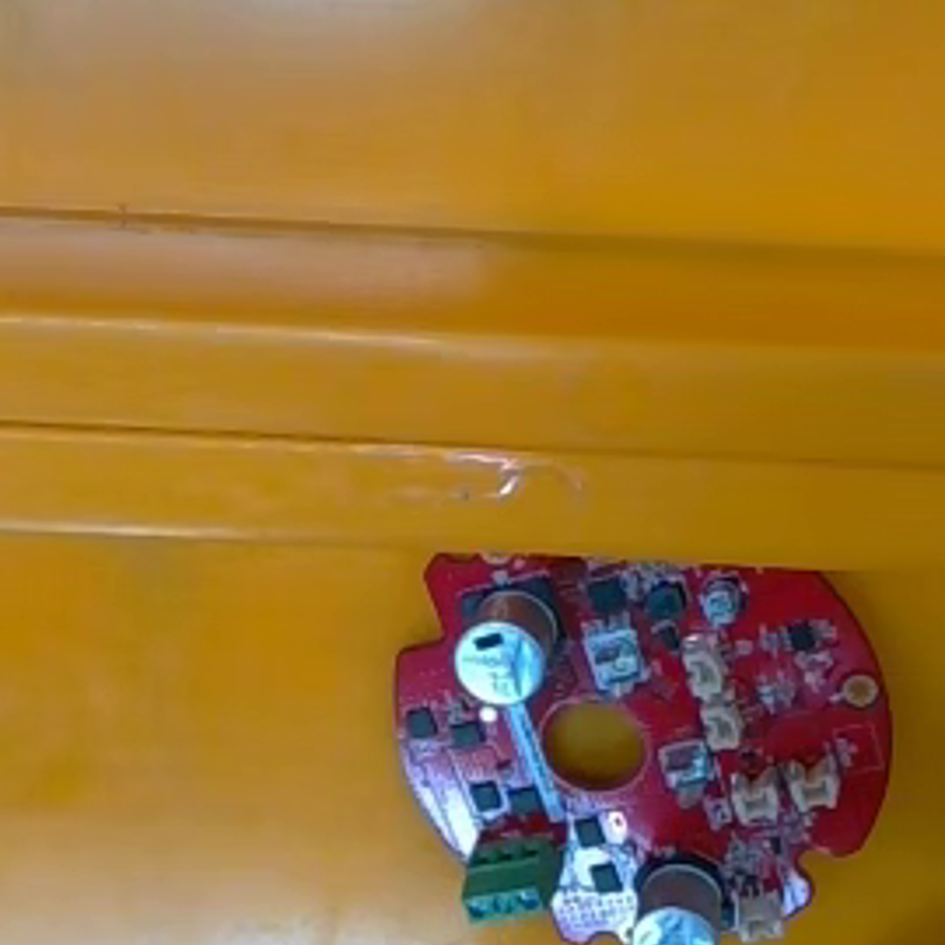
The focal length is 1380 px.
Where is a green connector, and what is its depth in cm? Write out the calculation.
Position in the image: (502, 876)
Endpoints: (467, 878), (558, 878)
Size in the image = 558 - 467 = 91 px
Physical size: about 1.7 cm
Depth = focal length * physical size / size in the image = 1380 * 1.7 / 91 = 25.8 cm
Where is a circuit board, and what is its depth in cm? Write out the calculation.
Position in the image: (750, 722)
Endpoints: (400, 750), (890, 750)
Size in the image = 890 - 400 = 490 px
Physical size: about 9.1 cm
Depth = focal length * physical size / size in the image = 1380 * 9.1 / 490 = 25.6 cm
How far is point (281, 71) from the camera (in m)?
0.226
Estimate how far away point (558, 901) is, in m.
0.268
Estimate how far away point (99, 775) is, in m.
0.268
